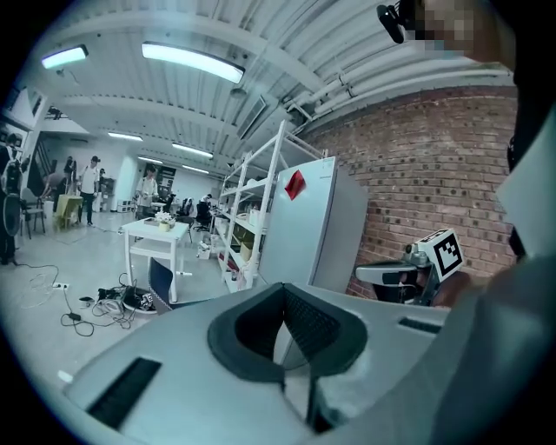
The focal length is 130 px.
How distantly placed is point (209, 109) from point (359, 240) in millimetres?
3268

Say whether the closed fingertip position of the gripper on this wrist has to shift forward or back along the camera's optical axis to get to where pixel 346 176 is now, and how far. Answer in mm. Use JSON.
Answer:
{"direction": "forward", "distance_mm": 582}

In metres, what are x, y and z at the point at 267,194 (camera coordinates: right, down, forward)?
(-0.103, -0.205, 1.037)

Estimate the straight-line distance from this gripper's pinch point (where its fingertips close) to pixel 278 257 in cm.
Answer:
76.5

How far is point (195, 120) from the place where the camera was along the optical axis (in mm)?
2087

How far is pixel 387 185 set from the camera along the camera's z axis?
33.94 inches

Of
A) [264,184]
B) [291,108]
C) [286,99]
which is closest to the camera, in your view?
[264,184]

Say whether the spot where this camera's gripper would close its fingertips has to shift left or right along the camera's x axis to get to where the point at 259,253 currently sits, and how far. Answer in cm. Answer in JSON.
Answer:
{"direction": "left", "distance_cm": 20.0}

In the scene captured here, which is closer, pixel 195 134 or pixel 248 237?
pixel 248 237

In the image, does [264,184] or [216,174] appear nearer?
[264,184]

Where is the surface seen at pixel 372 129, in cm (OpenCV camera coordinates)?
(90.4, -89.1, 97.8)

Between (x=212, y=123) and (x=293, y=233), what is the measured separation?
305.1cm

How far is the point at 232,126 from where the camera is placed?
250.1cm

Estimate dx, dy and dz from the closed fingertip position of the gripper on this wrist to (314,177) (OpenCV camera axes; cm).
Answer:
(18.4, -28.5, 58.0)

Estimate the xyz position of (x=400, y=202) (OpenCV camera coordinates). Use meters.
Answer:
(0.886, -0.124, 0.768)

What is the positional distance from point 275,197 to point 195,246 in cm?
309.7

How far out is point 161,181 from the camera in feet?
12.598

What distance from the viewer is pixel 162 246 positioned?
1183 millimetres

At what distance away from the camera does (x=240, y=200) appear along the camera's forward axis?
1887 mm

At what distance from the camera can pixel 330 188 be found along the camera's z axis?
2.004ft

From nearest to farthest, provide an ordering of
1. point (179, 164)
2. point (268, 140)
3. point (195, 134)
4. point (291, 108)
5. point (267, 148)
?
point (267, 148)
point (291, 108)
point (268, 140)
point (195, 134)
point (179, 164)

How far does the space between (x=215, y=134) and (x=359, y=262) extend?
13.085ft

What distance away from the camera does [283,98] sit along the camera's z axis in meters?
1.575

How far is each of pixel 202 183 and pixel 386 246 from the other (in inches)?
220.93

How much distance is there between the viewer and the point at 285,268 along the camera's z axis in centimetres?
77.2

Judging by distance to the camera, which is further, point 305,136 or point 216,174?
point 216,174

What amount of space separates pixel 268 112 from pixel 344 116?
42.87 inches
